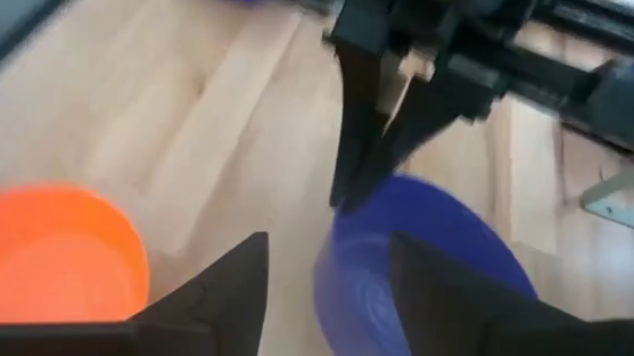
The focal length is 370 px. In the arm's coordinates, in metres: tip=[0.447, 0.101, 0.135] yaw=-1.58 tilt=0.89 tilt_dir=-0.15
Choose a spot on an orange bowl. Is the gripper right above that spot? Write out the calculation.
Orange bowl: pixel (42, 259)
Where the gripper would land: (275, 324)
Error right in the picture ~ -0.145 m
Error up in the picture ~ 0.033 m
Picture right, in the arm's axes = (cos(yaw), sin(yaw)) = (cos(-1.58), sin(-1.58)) = (-0.009, -1.000)
Picture up, in the arm's axes = (-sin(yaw), cos(yaw)) = (1.000, -0.009)
Move = error right * picture right + error up * picture up = -0.145 * (-0.009, -1.000) + 0.033 * (1.000, -0.009) = (0.034, 0.145) m
New position = tip + move = (0.447, 0.101) + (0.034, 0.145) = (0.481, 0.246) m
Distance to move = sqrt(0.034**2 + 0.145**2) = 0.149 m
Lined up (within 0.02 m)? 0.149 >= 0.02, so no
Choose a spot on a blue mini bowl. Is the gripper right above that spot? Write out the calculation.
Blue mini bowl: pixel (411, 208)
Where the gripper would land: (275, 324)
Error right in the picture ~ 0.062 m
Error up in the picture ~ 0.049 m
Picture right, in the arm's axes = (cos(yaw), sin(yaw)) = (cos(-1.58), sin(-1.58)) = (-0.009, -1.000)
Picture up, in the arm's axes = (-sin(yaw), cos(yaw)) = (1.000, -0.009)
Move = error right * picture right + error up * picture up = 0.062 * (-0.009, -1.000) + 0.049 * (1.000, -0.009) = (0.048, -0.062) m
New position = tip + move = (0.447, 0.101) + (0.048, -0.062) = (0.495, 0.039) m
Distance to move = sqrt(0.048**2 + (-0.062)**2) = 0.078 m
Lined up (within 0.02 m)? 0.078 >= 0.02, so no
